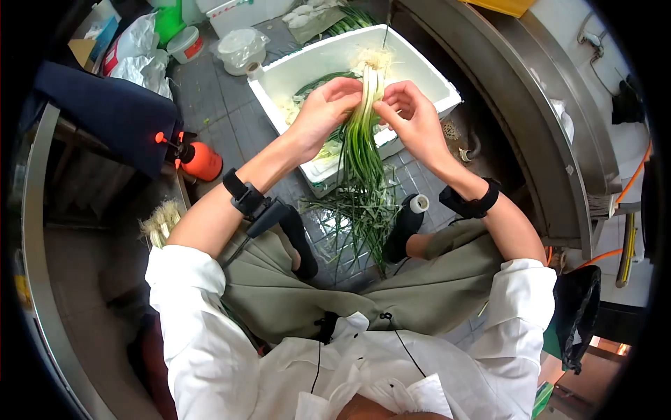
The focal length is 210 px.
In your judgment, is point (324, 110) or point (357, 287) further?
point (357, 287)

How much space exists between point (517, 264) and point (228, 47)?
1.287m

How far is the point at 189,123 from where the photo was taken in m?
0.868

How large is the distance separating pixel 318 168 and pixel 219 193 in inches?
12.85

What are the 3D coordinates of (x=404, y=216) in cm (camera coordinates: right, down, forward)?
(27.3, 2.8, 79.1)

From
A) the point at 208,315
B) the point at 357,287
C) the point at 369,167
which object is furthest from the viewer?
the point at 357,287

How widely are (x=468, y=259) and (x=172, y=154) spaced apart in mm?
908

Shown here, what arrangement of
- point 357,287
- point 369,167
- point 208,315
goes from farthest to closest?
point 357,287 → point 369,167 → point 208,315

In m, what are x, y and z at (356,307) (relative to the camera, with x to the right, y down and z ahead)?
(0.049, 0.206, 0.419)

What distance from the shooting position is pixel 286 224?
2.605ft

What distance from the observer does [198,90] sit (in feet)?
2.950

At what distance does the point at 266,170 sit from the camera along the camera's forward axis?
0.840ft

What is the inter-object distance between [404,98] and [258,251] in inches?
13.74

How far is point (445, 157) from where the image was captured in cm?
25.3

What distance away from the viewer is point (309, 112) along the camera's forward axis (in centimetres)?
24.7

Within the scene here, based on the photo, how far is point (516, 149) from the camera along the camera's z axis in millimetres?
604

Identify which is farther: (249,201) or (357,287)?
(357,287)

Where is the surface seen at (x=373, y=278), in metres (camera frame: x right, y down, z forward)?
(0.158, 0.268, 0.800)

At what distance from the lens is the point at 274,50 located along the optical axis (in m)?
0.930

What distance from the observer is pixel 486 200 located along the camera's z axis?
246 mm

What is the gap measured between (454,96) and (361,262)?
0.709 meters

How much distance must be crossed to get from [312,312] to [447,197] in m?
0.329
